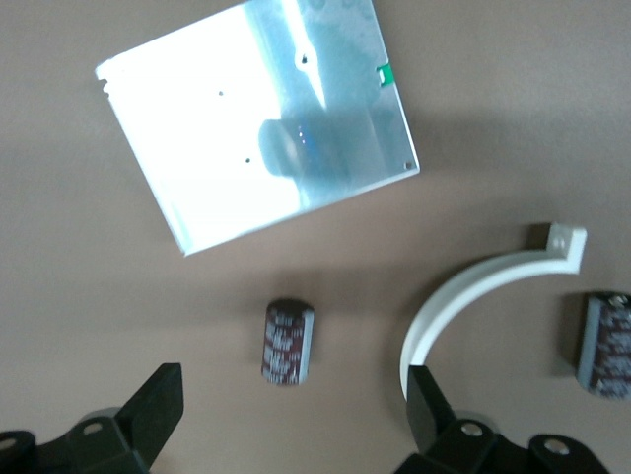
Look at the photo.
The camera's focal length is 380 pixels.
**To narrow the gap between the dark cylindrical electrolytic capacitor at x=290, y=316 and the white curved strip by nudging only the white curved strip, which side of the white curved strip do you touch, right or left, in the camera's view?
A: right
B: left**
A

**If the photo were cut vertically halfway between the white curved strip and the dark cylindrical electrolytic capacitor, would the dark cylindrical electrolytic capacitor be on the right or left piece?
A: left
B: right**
A

